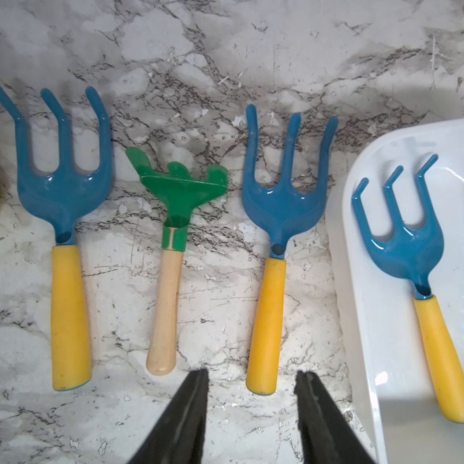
In the gripper's frame of reference, is the blue fork @ (63, 195) up or down from the jaws' axis, and how much (inches)?
Up: 0.8 in.
Which way, and how far, should the hand shift sideways to be centered on the blue fork @ (63, 195) (inches)?
Left: 5.8 in.
Along the approach axis only, how far from the fingertips to the blue fork @ (63, 195) (inches)?
Approx. 5.3 in.
